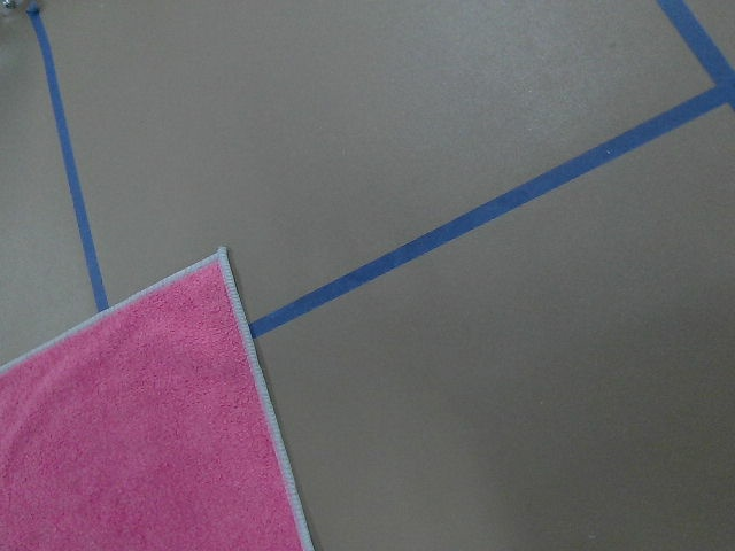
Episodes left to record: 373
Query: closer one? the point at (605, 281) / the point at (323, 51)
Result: The point at (605, 281)
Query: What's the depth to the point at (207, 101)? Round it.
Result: 38 cm
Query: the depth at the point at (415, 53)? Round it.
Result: 32 cm
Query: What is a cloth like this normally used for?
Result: Wiping and drying things
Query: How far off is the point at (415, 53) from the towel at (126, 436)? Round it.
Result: 31 cm
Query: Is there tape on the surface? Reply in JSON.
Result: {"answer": "yes"}
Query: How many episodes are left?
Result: There are 373 episodes left to record.
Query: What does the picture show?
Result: A pink cloth with a pale grey edge lies on a grey-brown surface marked with strips of blue tape.
